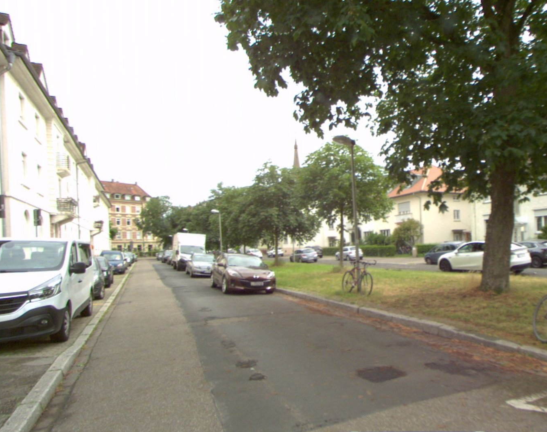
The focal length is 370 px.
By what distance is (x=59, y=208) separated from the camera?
28465 millimetres

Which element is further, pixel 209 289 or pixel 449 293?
pixel 209 289

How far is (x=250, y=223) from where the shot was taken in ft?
84.0

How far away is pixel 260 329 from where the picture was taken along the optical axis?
765 cm

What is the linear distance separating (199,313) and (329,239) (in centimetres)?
5349

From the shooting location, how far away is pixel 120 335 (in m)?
8.45

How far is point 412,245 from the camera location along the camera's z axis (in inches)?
1559

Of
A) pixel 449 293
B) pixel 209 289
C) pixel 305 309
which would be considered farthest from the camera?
pixel 209 289

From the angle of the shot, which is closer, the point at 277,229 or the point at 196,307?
the point at 196,307

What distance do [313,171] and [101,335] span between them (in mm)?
11074

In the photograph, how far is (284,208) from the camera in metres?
29.0

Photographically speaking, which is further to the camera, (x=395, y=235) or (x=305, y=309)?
(x=395, y=235)

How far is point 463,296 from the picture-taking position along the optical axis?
784 cm

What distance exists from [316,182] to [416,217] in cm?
2565

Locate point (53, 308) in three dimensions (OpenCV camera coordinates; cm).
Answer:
(-357, 161, 716)

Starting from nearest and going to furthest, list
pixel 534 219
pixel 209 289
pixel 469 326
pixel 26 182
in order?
pixel 469 326 < pixel 209 289 < pixel 26 182 < pixel 534 219

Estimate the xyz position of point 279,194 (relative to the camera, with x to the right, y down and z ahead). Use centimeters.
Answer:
(70, -143, 2564)

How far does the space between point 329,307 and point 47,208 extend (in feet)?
74.6

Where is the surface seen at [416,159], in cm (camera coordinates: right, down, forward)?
(349, -139, 860)

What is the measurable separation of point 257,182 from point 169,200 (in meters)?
61.4

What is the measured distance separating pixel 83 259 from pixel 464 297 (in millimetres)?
9172

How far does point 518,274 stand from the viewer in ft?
48.2

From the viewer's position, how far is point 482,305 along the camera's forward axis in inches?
278
